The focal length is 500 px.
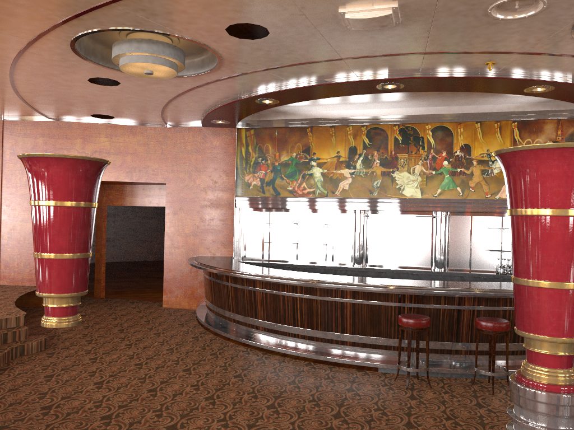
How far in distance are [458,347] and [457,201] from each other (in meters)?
3.32

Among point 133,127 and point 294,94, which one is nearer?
point 294,94

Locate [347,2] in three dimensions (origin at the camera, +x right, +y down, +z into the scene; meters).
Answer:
(0.50, -1.83, 4.15)

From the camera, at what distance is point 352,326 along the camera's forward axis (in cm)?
615

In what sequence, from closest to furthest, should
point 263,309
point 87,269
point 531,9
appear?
point 87,269 → point 531,9 → point 263,309

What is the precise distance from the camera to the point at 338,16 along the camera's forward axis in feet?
14.5

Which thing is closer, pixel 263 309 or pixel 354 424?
pixel 354 424

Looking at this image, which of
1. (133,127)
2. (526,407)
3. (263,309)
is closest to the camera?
(526,407)

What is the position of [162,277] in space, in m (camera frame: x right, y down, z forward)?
(-3.79, 1.69, 15.12)

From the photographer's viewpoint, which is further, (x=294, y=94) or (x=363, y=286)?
(x=294, y=94)

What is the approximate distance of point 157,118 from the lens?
30.2 feet

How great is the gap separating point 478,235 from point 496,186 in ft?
2.96

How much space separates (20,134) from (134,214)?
11046mm

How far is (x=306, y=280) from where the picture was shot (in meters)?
6.20

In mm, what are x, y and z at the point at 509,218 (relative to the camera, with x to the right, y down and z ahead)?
(758, -13, 1694)

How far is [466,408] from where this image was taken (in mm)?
4804

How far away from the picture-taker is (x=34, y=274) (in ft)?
31.1

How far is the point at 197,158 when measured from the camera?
9628mm

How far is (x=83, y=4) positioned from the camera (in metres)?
4.32

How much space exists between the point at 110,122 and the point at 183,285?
11.4 feet

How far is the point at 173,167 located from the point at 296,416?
21.0ft

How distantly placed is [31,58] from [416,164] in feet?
20.0

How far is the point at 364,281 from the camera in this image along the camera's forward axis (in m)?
6.07
